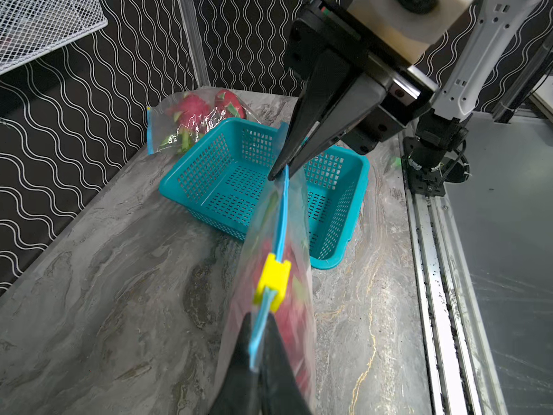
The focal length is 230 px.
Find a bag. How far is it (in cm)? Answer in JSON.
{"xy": [188, 113], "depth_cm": 60.7}
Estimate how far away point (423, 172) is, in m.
0.552
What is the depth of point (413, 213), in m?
0.501
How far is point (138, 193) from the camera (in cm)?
55.3
